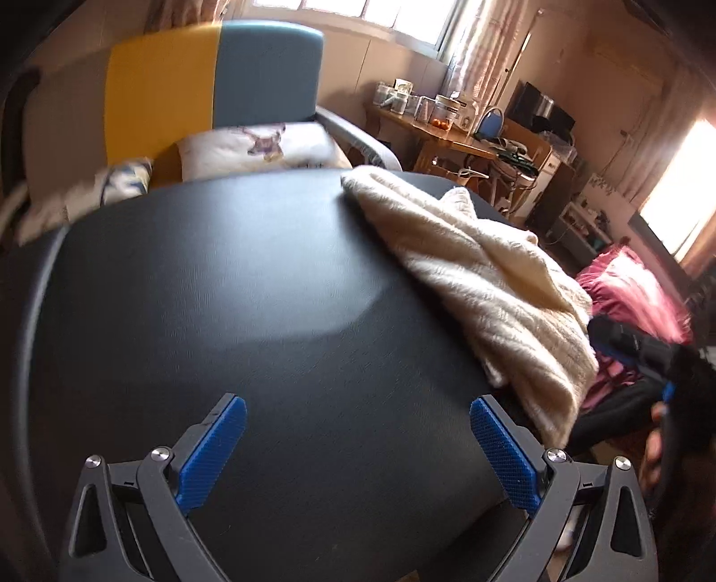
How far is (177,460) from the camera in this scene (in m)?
0.06

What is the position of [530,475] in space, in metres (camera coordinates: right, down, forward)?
(0.054, 0.051, 0.061)

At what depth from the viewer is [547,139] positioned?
145.5cm

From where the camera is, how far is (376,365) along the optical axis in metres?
0.25

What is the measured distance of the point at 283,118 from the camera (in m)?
0.77

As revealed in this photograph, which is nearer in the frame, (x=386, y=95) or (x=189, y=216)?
(x=189, y=216)

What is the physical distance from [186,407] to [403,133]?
1.59 metres

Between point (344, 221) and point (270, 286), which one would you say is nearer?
point (270, 286)

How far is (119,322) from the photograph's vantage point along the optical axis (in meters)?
0.20

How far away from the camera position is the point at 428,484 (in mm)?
192

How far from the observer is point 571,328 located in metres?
0.29

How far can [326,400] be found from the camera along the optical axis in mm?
217

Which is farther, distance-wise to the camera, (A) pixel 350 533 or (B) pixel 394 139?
(B) pixel 394 139

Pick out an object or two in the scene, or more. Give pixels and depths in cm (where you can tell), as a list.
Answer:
- black table [224, 291]: 25.0 cm
- yellow-and-blue chair [215, 90]
- cluttered wooden desk [448, 139]: 92.8 cm
- cream knitted garment [483, 278]: 30.7 cm

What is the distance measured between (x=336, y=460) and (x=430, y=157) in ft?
3.89

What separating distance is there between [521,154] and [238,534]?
2057 millimetres

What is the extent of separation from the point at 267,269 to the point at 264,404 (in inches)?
5.70

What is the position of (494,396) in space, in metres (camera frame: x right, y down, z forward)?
(0.149, 0.091, 0.259)
